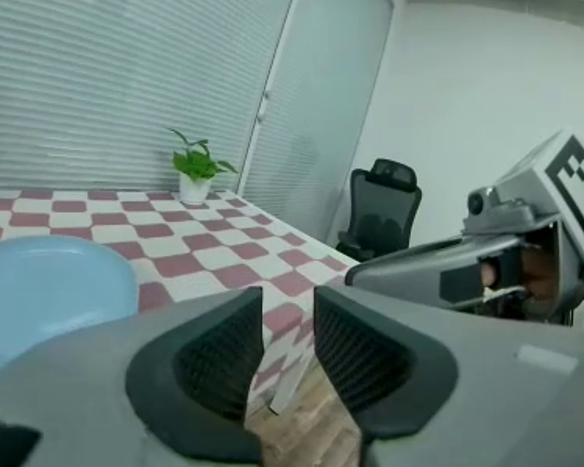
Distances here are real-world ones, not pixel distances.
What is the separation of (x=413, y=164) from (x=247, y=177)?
1.299 m

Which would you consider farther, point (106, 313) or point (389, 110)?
point (389, 110)

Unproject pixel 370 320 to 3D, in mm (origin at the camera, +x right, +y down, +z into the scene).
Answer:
(26, 30, 79)

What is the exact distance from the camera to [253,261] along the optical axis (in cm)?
52.9

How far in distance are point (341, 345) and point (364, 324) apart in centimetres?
2.1

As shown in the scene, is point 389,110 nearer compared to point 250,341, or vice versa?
point 250,341

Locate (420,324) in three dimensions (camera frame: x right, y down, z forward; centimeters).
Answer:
(4.0, 3.0, 7.1)

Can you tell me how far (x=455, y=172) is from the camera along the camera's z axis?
4.898 feet

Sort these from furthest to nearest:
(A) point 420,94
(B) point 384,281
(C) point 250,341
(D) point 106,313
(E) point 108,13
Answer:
(A) point 420,94, (E) point 108,13, (D) point 106,313, (B) point 384,281, (C) point 250,341

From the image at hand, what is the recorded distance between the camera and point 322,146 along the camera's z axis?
1.352 m

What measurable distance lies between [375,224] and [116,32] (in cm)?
158.6

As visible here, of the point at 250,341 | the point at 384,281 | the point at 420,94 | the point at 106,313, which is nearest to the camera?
the point at 250,341

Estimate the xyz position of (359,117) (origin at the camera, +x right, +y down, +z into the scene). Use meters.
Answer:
(0.522, -0.848, 1.580)

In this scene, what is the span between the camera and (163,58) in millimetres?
511

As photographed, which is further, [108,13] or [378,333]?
[108,13]

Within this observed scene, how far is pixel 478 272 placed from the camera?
0.120 m

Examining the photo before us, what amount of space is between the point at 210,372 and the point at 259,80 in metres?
0.981

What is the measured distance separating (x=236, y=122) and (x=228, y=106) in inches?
2.90

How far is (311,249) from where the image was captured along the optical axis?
66.7 cm

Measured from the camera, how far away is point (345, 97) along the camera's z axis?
4.312 ft

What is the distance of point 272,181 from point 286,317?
33.43 inches

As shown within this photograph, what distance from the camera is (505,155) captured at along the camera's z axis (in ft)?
4.272

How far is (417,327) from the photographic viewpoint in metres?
0.069
